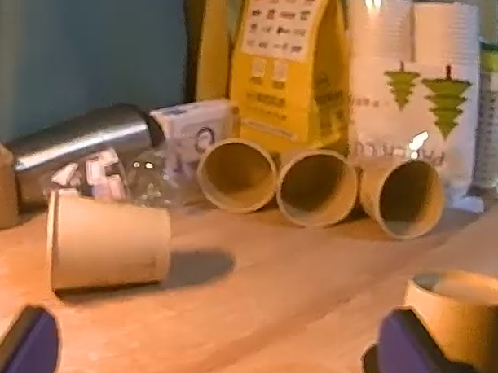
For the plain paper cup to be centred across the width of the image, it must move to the right.
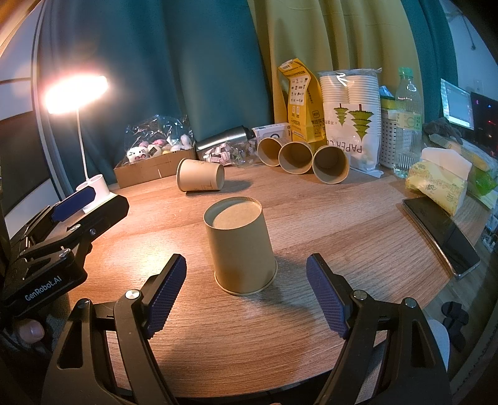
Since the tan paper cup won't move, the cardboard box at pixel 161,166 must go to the right in the image to meet it.
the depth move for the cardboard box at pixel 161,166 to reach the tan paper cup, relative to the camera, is closer
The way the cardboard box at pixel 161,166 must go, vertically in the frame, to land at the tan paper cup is down.
